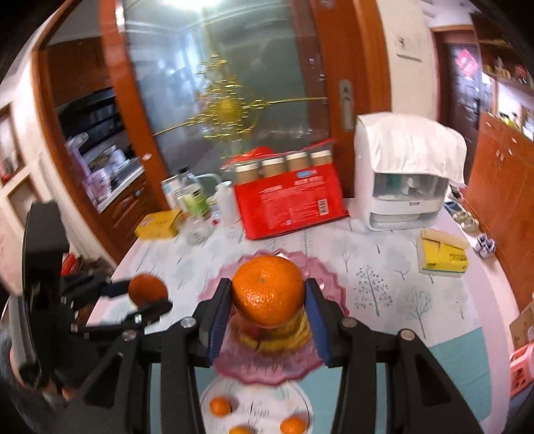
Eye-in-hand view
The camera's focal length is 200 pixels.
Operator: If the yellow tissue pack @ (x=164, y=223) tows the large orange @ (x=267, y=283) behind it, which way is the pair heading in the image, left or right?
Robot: left
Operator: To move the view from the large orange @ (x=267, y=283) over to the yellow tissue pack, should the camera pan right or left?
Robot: left
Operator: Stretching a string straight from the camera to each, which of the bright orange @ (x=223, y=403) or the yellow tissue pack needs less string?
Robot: the bright orange
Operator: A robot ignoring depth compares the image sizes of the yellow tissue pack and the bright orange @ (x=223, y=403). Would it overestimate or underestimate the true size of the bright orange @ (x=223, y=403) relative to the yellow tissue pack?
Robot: overestimate
